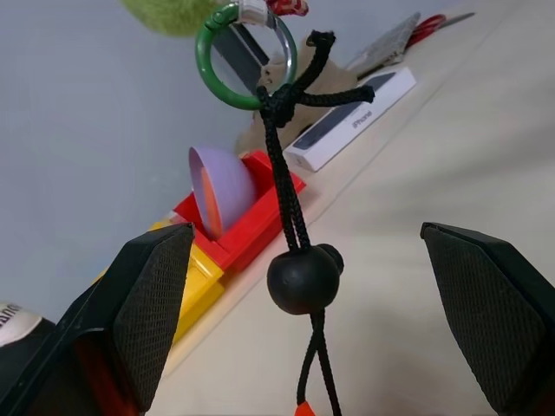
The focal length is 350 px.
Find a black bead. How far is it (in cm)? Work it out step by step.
Position in the image: (303, 277)
Endpoints: (269, 289), (340, 273)
Apparent size = sqrt((340 - 269)^2 + (289 - 273)^2) = 73 px
Actual size: about 2.0 cm
Depth = focal length * actual size / apparent size = 350 * 2.0 / 73 = 9.6 cm
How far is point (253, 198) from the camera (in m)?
0.381
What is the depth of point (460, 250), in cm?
8.4
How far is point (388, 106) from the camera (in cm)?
43.6
